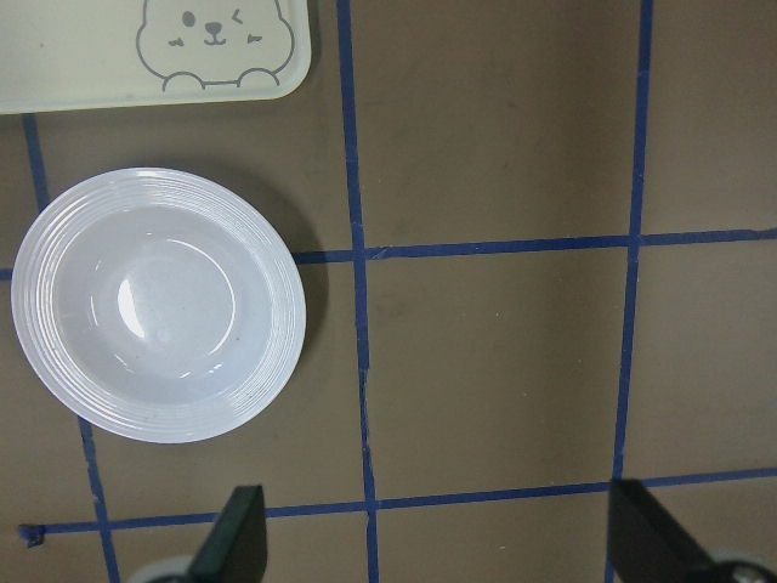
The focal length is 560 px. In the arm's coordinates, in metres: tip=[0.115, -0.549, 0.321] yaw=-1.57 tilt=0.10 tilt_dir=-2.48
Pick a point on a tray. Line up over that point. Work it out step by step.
Tray: pixel (73, 73)
Spot straight below the gripper: (383, 288)
Error right in the picture ≈ -0.228 m
Error up in the picture ≈ 0.173 m
Picture right, in the arm's axes = (cos(yaw), sin(yaw)) = (cos(-1.57), sin(-1.57)) = (0.001, -1.000)
Picture up, in the arm's axes = (-sin(yaw), cos(yaw)) = (1.000, 0.001)
Move = error right × picture right + error up × picture up = -0.228 × (0.001, -1.000) + 0.173 × (1.000, 0.001) = (0.173, 0.228) m
Target = tip + move = (0.115, -0.549) + (0.173, 0.228) = (0.288, -0.321) m
Distance to move = √(0.173² + 0.228²) = 0.286 m
Already lined up (within 0.02 m)? 0.286 ≥ 0.02, so no
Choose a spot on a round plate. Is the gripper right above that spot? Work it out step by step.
Round plate: pixel (50, 364)
Spot straight below the gripper: (383, 288)
Error right in the picture ≈ -0.266 m
Error up in the picture ≈ -0.048 m
Picture right, in the arm's axes = (cos(yaw), sin(yaw)) = (cos(-1.57), sin(-1.57)) = (0.001, -1.000)
Picture up, in the arm's axes = (-sin(yaw), cos(yaw)) = (1.000, 0.001)
Move = error right × picture right + error up × picture up = -0.266 × (0.001, -1.000) + (-0.048) × (1.000, 0.001) = (-0.048, 0.266) m
Target = tip + move = (0.115, -0.549) + (-0.048, 0.266) = (0.067, -0.283) m
Distance to move = √((-0.048)² + 0.266²) = 0.270 m
Lined up (within 0.02 m)? 0.270 ≥ 0.02, so no
